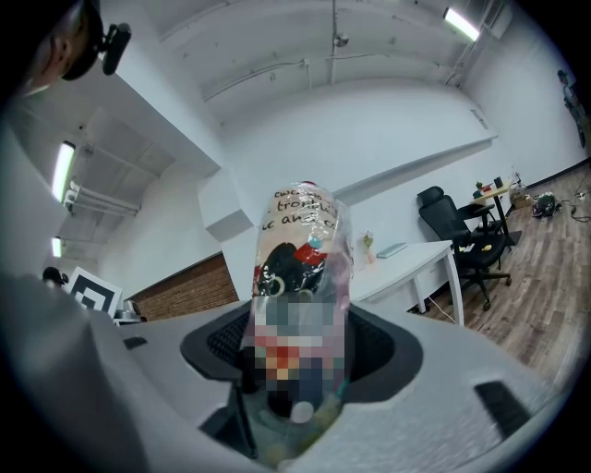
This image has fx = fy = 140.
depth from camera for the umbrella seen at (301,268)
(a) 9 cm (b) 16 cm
(a) 9 cm
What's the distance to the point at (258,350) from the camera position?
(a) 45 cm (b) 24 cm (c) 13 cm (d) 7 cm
(d) 7 cm
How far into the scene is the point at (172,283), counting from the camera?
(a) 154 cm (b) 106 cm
(a) 154 cm
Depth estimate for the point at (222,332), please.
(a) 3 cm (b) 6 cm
(b) 6 cm
